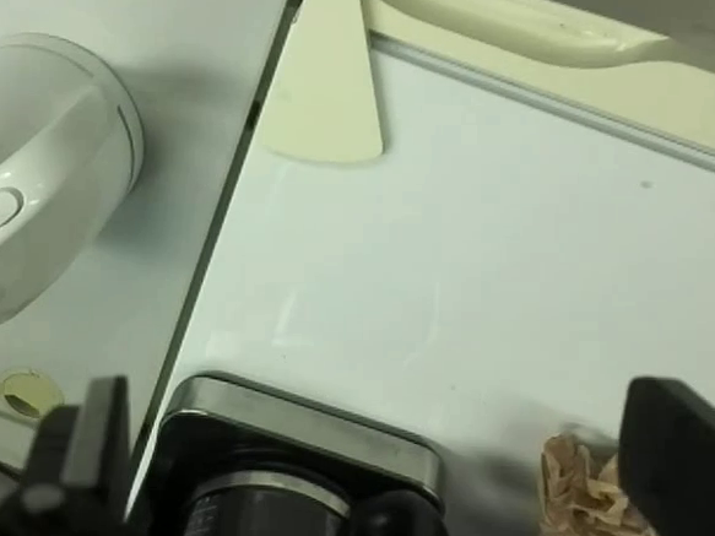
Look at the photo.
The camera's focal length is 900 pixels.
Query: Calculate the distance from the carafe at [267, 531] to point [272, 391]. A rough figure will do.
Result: approximately 10 cm
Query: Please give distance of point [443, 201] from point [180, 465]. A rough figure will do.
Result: approximately 24 cm
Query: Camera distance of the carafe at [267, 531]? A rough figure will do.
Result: approximately 54 cm
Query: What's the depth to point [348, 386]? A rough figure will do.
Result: approximately 58 cm
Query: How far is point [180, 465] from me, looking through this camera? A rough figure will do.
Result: approximately 57 cm
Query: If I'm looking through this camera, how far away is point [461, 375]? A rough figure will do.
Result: approximately 57 cm
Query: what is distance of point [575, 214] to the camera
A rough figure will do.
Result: approximately 50 cm
